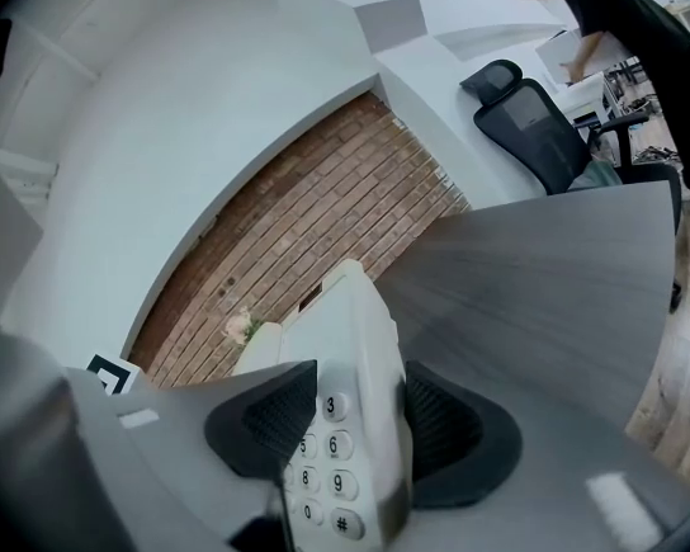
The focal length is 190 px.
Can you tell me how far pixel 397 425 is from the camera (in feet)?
0.248

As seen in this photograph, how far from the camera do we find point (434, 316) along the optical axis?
14.52 inches

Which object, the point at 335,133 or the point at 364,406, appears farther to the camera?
the point at 335,133

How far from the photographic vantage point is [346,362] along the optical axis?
0.322 feet

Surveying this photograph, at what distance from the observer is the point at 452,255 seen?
1.574 feet

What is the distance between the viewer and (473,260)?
389 millimetres

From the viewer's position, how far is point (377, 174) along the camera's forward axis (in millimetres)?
752

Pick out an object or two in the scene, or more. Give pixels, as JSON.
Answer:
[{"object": "keypad", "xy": [326, 460]}]

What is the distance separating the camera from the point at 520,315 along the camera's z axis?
0.685ft

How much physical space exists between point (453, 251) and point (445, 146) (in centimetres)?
51.5

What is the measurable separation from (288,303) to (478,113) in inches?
43.38

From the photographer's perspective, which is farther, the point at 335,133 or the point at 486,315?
the point at 335,133

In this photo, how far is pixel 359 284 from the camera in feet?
0.384

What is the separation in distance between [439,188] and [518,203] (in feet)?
1.501

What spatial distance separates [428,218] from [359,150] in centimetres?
42.8

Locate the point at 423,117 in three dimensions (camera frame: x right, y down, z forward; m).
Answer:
(0.311, -0.656, 0.612)

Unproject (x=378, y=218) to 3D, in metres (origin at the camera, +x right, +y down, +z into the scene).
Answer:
(0.141, -0.243, 0.781)

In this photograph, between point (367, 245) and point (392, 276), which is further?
point (367, 245)
